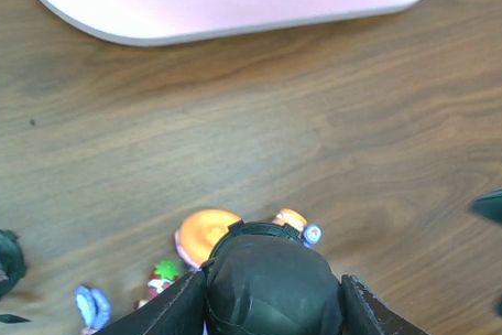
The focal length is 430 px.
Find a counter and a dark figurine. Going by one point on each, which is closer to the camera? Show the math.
Counter: pixel (432, 110), depth ≈ 44.3 cm
Dark figurine: pixel (271, 321), depth ≈ 12.3 cm
Compare the depths: 12.3 < 44.3
Closer to the camera: dark figurine
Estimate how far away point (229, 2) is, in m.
0.345
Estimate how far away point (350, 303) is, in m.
0.118
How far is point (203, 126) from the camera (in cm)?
36.2
